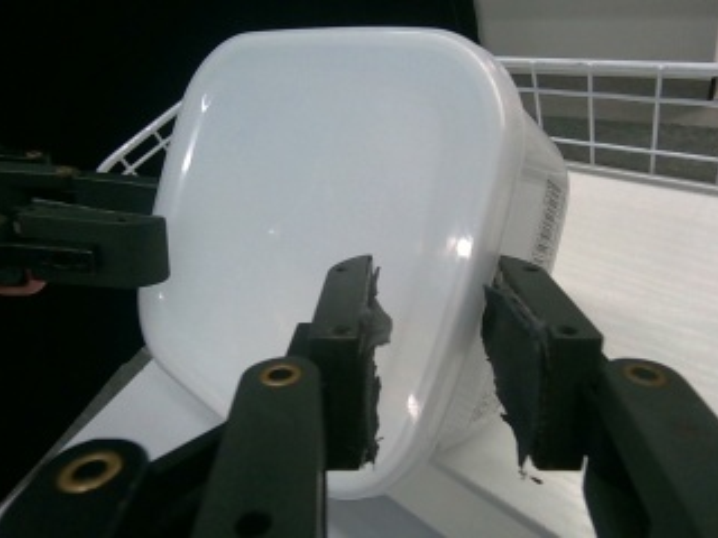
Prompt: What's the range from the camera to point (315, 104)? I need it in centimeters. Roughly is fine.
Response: 17 cm.

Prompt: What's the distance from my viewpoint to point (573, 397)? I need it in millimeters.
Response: 72 mm.

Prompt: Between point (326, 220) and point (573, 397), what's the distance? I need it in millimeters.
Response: 108 mm.

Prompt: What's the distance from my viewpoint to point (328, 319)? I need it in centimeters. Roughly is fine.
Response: 8 cm.

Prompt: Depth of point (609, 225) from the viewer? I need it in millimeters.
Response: 197 mm.

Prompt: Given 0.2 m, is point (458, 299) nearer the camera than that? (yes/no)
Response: Yes.

